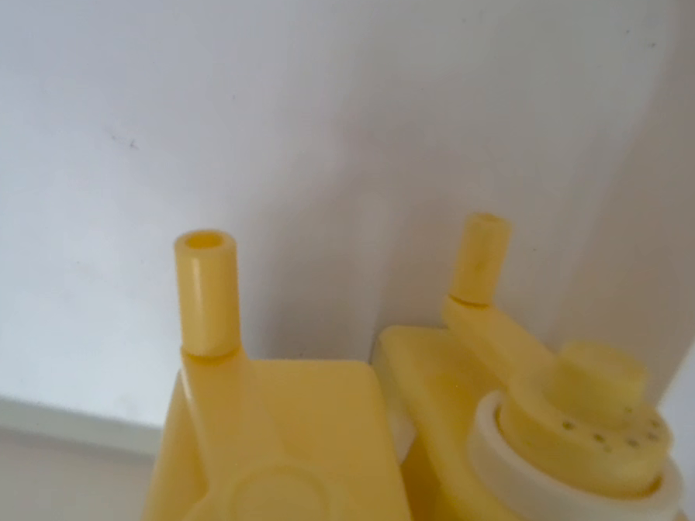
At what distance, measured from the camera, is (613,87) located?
0.147 m

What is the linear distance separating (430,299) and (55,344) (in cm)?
11.8

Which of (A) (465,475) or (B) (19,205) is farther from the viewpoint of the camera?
(B) (19,205)

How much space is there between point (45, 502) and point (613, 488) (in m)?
0.155

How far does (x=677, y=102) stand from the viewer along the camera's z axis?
0.492 ft

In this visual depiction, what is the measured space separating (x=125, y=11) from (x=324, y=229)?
73 millimetres

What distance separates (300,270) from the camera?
0.506ft

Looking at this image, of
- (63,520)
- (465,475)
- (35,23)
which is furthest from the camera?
(63,520)

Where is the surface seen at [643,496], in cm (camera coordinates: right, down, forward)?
(5.0, 3.8, 9.6)

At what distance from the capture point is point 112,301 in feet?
0.494

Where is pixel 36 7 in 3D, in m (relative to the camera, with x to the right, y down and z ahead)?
(-0.077, -0.058, 0.122)

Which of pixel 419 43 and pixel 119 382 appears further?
pixel 119 382

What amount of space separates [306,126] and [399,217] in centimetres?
3.5

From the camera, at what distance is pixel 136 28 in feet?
0.417

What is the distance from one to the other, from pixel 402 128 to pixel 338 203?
0.082 feet

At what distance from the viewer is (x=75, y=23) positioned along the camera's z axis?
125 millimetres

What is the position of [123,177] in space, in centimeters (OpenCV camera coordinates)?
(-6.2, -2.1, 13.9)

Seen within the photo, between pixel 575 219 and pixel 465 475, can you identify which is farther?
pixel 575 219

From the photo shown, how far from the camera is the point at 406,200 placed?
151 mm

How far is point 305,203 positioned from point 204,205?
0.093 ft

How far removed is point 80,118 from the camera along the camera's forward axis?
13.2 cm

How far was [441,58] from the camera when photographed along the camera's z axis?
0.457 ft

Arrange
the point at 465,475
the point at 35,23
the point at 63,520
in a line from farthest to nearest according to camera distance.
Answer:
the point at 63,520
the point at 35,23
the point at 465,475
